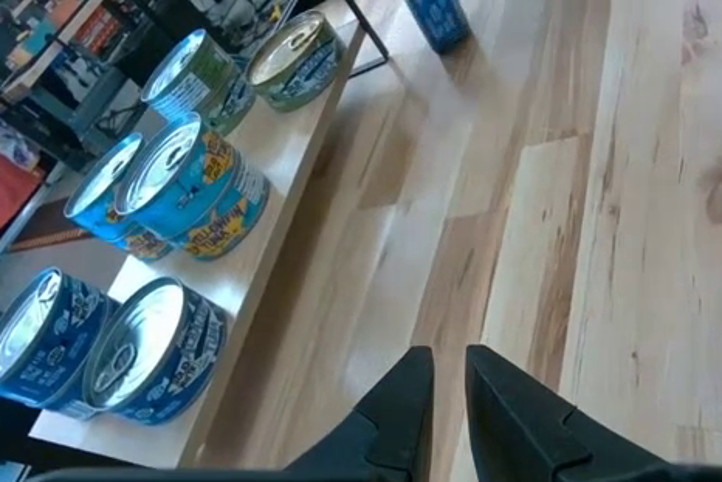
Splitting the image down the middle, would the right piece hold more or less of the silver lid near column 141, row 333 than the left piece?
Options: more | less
less
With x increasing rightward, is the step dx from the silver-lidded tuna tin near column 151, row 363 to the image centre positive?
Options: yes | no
yes
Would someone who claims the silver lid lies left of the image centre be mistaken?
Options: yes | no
no
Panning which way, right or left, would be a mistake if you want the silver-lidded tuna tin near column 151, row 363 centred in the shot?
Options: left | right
right
